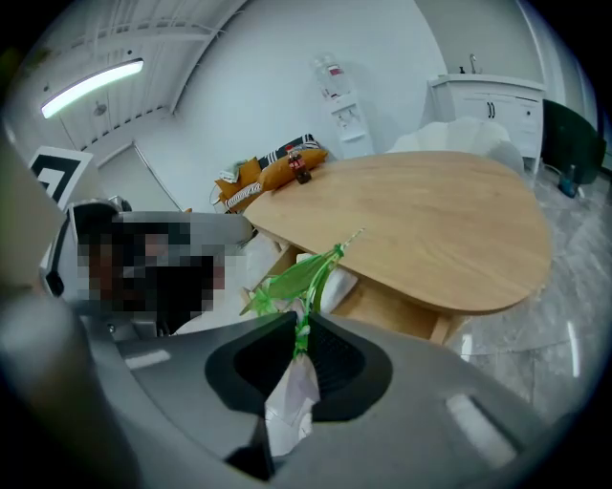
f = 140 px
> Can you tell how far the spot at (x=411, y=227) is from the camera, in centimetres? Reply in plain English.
The z-distance from the camera to the spot at (x=411, y=227) is 18.1 centimetres.
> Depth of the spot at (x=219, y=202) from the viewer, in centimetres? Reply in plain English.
In this image, the depth of the spot at (x=219, y=202) is roughly 257.7 centimetres.
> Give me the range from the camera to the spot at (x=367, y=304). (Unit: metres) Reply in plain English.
Along the camera's viewing axis, the spot at (x=367, y=304) is 0.235 metres out.
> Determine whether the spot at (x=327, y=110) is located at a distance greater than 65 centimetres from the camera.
yes
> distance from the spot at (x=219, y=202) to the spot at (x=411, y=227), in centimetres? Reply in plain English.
A straight line from the spot at (x=219, y=202) to the spot at (x=411, y=227) would be 309.4 centimetres long.
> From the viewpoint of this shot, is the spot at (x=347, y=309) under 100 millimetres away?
no
